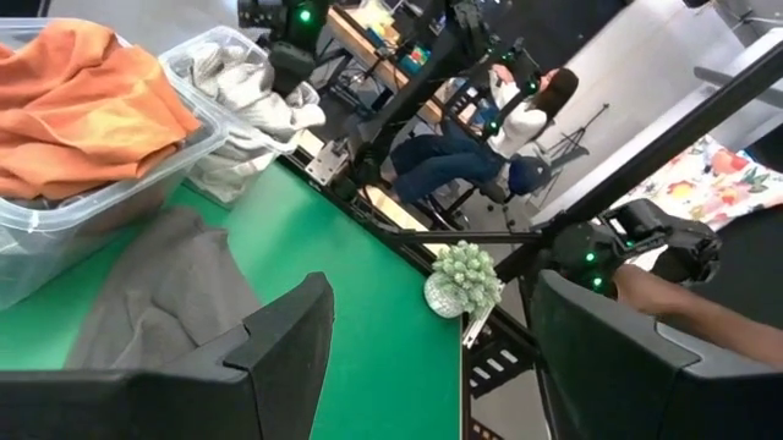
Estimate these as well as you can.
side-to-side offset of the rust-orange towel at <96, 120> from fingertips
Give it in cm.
26.9 centimetres to the left

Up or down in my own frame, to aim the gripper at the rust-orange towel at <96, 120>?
up

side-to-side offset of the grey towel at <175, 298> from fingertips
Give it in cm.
26.2 centimetres to the left

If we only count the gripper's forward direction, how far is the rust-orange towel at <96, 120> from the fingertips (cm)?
25.0 centimetres

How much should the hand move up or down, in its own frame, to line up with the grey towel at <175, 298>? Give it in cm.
17.8 centimetres down

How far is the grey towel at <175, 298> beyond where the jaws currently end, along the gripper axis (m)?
0.295 metres

